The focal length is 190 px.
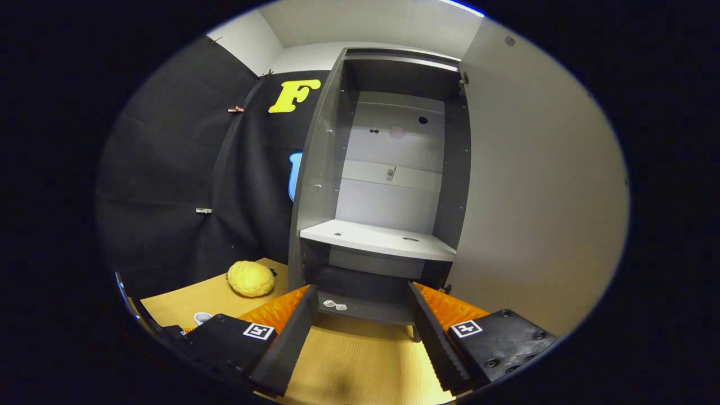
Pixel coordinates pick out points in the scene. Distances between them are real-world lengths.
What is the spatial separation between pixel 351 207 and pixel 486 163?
0.472 metres

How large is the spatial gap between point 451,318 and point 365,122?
0.722 m

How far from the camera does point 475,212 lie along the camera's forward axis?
0.296m

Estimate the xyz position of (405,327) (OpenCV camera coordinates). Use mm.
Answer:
(153, 467, 473)

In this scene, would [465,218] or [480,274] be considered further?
[465,218]

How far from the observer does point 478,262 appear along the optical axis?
254mm

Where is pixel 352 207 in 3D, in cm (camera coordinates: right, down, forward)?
(-2.9, 0.4, 64.7)

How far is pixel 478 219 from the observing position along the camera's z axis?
0.281 metres

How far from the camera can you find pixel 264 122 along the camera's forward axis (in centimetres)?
83.5

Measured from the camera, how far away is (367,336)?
0.423 m

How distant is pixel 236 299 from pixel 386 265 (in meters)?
0.583

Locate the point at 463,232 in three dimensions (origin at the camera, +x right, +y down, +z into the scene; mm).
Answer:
(212, 60, 327)

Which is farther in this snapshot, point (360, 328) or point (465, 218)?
point (360, 328)

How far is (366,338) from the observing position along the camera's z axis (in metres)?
0.412

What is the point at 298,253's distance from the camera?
1.282 ft

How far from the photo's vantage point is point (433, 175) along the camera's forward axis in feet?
2.025

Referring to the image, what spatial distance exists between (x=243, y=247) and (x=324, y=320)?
0.661 meters

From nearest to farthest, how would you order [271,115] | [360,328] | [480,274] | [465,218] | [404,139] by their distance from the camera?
[480,274] → [465,218] → [360,328] → [404,139] → [271,115]

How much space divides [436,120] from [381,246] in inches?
24.28

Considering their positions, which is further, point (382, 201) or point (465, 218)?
point (382, 201)

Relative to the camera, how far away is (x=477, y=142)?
299 mm

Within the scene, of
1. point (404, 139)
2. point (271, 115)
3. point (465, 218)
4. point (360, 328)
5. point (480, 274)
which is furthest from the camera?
point (271, 115)

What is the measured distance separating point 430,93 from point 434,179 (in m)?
0.415
